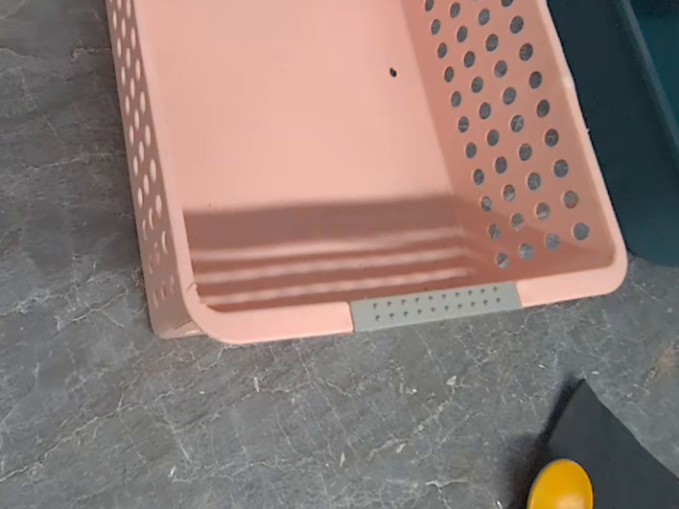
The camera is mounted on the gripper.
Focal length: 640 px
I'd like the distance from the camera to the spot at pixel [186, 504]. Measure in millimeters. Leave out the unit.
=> 284
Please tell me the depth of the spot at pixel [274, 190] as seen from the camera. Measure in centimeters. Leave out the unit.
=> 34.6
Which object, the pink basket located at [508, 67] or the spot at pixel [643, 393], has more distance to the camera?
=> spot at pixel [643, 393]
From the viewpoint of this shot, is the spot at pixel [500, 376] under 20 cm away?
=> No
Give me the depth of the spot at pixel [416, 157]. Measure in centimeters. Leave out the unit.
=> 40.0
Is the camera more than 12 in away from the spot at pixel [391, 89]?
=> Yes
